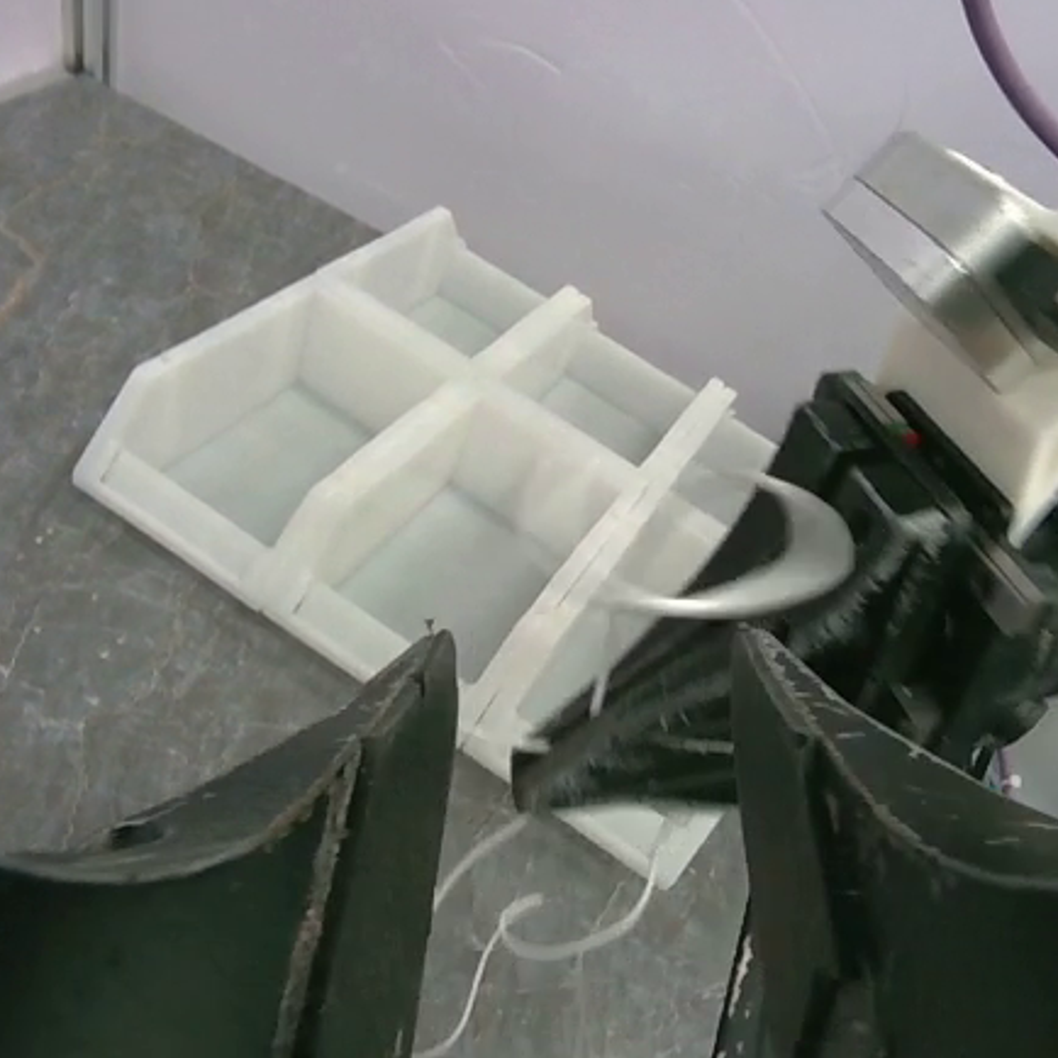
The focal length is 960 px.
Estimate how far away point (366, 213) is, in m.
0.82
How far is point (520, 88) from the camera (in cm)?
72.0
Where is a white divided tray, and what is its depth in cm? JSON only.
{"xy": [413, 444], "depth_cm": 51.3}
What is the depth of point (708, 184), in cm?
72.2
